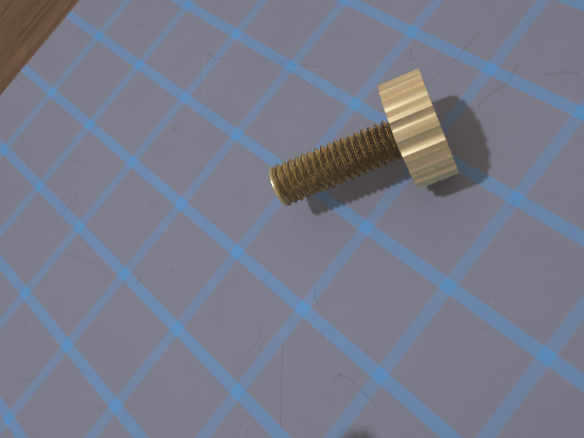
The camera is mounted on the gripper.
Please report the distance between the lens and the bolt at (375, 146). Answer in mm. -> approx. 207 mm
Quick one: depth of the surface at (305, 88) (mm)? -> approx. 258 mm
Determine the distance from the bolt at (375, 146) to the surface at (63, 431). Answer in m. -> approx. 0.167 m
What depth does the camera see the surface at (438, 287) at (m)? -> approx. 0.206 m
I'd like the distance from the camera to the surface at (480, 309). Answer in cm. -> approx. 19.8 cm
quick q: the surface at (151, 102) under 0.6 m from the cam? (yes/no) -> yes
